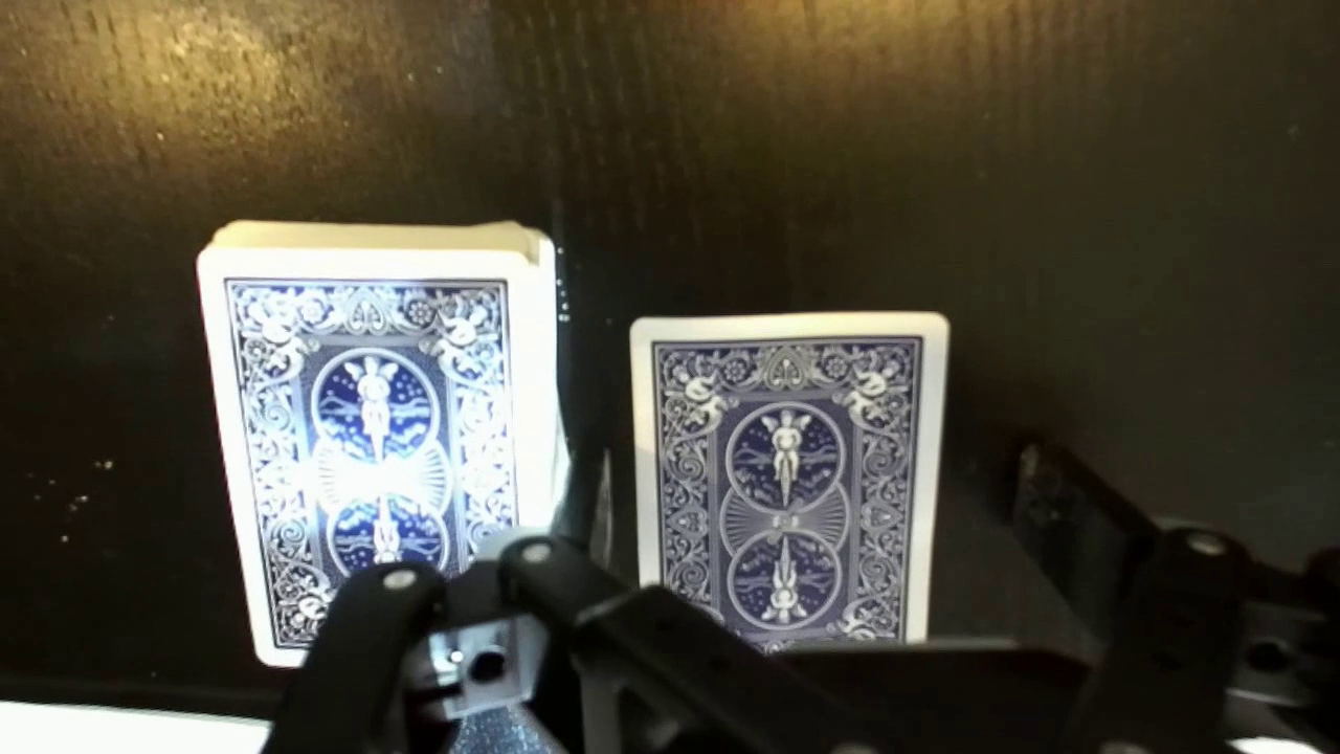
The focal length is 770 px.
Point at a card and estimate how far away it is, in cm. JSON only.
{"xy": [788, 401], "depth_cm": 15.9}
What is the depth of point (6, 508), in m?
0.171
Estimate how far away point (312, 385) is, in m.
0.152
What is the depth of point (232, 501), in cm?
15.9
